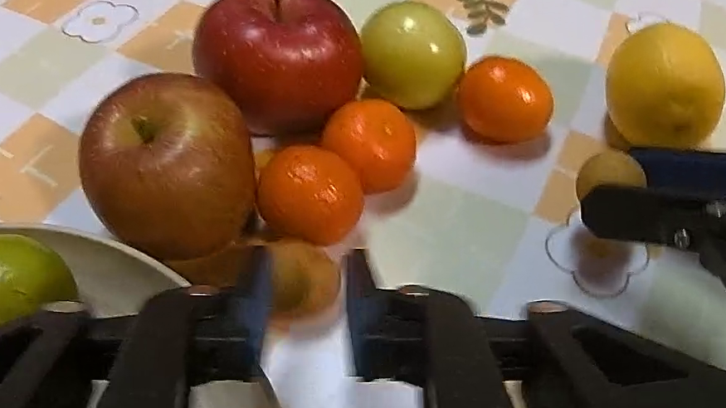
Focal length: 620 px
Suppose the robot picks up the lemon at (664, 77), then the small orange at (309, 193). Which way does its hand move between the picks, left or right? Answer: left
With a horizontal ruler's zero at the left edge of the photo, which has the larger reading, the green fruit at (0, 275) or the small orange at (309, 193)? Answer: the small orange
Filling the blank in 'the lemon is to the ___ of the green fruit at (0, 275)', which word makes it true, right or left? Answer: right
